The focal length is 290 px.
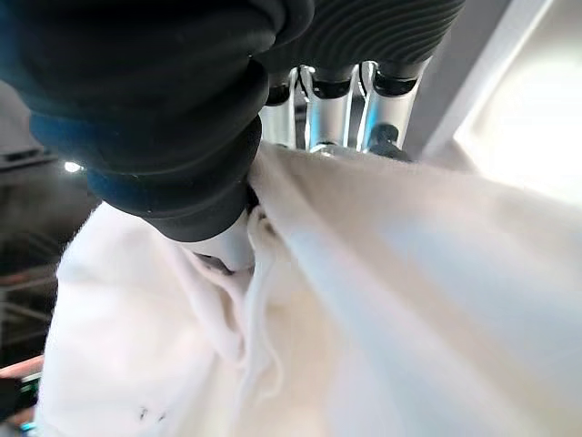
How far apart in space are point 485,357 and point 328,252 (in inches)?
2.21

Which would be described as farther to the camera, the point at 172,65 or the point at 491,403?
the point at 491,403

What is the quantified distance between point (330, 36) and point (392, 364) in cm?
10.1

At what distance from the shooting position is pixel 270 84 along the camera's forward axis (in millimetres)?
108

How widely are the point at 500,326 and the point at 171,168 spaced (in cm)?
10.4

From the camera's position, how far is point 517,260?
9.3 centimetres

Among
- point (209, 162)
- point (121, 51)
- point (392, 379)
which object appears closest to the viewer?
point (121, 51)

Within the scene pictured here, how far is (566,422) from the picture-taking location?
70mm

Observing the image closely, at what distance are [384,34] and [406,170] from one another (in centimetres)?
4.2

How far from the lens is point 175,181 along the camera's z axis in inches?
2.64

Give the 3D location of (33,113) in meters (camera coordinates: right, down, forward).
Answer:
(-0.041, -0.020, 0.047)

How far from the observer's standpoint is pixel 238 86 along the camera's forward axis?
6.5 centimetres

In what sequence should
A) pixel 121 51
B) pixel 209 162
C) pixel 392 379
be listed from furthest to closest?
pixel 392 379 → pixel 209 162 → pixel 121 51

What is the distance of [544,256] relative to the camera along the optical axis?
3.52 inches

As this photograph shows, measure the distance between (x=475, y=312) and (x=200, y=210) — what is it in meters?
0.089

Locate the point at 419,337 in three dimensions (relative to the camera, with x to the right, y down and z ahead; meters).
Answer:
(0.041, 0.031, 0.083)

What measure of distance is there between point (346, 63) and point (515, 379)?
0.360 ft

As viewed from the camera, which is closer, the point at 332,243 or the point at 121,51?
the point at 121,51

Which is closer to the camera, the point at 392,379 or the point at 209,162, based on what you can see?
the point at 209,162

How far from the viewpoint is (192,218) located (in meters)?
0.080

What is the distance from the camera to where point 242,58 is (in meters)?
0.061

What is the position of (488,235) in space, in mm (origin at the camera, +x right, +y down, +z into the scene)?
(67, 1, 93)

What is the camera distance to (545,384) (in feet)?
0.247
